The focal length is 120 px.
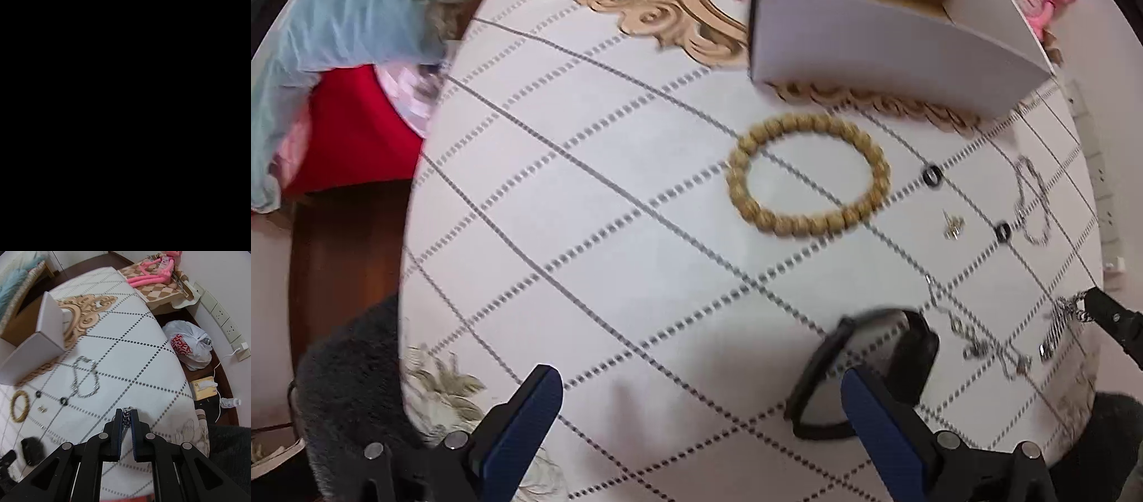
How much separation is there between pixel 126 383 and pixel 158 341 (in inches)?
3.05

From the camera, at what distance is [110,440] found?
0.073m

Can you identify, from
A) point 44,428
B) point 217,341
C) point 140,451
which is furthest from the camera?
point 217,341

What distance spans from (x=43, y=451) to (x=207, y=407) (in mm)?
671

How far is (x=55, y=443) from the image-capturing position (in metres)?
0.146

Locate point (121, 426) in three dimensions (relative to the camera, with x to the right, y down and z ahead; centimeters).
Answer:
(-0.4, 4.0, 9.0)

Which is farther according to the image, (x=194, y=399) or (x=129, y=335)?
(x=194, y=399)

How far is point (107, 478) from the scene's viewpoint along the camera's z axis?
0.407 ft

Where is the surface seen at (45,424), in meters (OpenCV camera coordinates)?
(-0.135, 0.078, 0.156)

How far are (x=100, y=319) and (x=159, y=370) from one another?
13.5cm

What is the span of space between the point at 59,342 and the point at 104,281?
0.205 meters

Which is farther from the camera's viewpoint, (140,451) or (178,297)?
(178,297)

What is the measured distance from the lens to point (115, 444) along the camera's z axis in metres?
0.069

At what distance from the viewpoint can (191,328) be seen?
1.570 ft

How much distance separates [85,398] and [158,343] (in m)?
0.131

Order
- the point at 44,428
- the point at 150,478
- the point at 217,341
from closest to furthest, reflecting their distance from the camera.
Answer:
the point at 150,478, the point at 44,428, the point at 217,341

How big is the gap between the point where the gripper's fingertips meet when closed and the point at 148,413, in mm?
31

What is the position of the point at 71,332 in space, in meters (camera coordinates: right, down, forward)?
(-0.099, -0.082, 0.193)

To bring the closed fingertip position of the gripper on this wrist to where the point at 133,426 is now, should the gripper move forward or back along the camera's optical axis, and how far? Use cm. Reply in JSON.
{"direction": "back", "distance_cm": 3.5}

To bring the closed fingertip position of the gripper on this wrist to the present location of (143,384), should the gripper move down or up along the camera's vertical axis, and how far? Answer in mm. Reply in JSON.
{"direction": "up", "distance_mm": 32}

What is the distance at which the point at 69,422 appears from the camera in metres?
0.152

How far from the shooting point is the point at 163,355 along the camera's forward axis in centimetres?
16.0

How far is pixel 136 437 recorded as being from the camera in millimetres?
76

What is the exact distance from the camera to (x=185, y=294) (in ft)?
1.529

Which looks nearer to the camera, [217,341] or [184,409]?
[184,409]

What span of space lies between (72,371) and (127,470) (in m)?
0.167

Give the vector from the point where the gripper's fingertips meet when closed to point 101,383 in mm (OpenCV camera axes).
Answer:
(-35, -33, 34)
